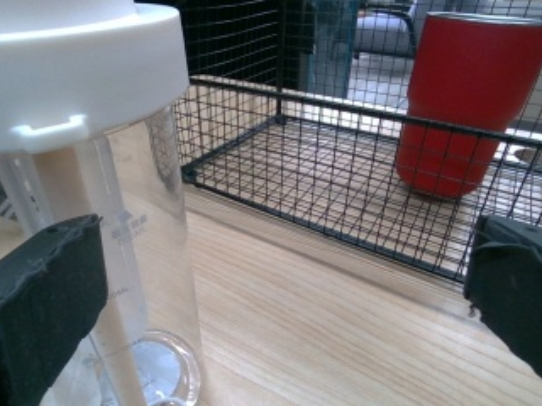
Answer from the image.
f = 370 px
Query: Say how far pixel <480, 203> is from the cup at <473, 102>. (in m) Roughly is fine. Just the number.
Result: 0.10
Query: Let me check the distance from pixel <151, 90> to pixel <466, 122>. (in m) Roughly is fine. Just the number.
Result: 0.25
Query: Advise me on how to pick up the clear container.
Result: Grip it gently around its sides and keep it upright as you lift.
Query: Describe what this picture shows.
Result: A clear container with a white lid stands between dark gripper fingers on a light wooden surface, with a red tumbler and a black wire basket behind it.
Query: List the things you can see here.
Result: clear container with white lid, wire basket, red tumbler, gripper fingers
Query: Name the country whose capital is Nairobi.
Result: Kenya
